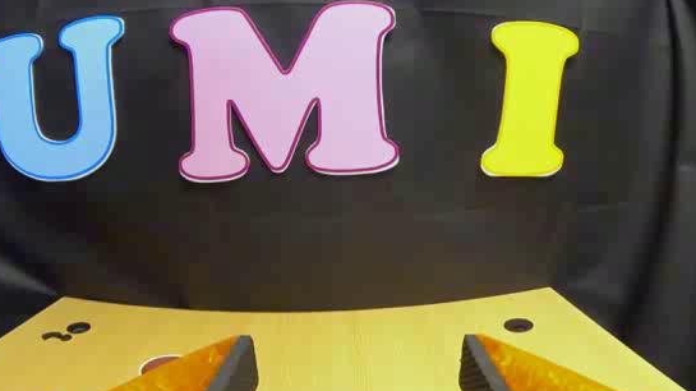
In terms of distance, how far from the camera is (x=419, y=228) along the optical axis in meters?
0.723

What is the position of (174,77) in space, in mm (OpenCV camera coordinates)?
(-284, -212, 598)

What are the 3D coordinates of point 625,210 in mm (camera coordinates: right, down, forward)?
(585, 49, 728)

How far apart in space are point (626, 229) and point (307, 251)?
66.5 cm

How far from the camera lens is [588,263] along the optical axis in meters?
0.773

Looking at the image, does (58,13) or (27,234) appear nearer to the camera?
(58,13)

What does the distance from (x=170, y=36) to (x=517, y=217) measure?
28.18 inches

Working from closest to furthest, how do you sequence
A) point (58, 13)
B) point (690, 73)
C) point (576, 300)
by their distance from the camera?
point (58, 13) < point (690, 73) < point (576, 300)

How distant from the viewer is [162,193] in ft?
2.184

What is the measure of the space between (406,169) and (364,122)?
0.386 feet

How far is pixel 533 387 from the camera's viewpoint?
102 mm

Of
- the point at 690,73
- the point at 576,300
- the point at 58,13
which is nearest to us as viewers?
the point at 58,13

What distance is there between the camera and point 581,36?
2.025 feet

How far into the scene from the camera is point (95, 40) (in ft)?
1.825

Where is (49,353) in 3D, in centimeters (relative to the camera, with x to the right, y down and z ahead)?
(-55.3, 34.9, 56.0)

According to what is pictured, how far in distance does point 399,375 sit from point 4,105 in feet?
2.839

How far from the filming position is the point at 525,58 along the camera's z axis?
62.4 centimetres

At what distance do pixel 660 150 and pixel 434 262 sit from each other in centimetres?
55.3

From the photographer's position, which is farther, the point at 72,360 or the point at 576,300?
the point at 576,300

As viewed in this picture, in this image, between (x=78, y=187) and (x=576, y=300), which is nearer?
(x=78, y=187)

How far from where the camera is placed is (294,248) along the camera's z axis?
722 mm

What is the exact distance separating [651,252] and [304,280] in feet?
2.400

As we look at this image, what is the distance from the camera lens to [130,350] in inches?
24.37
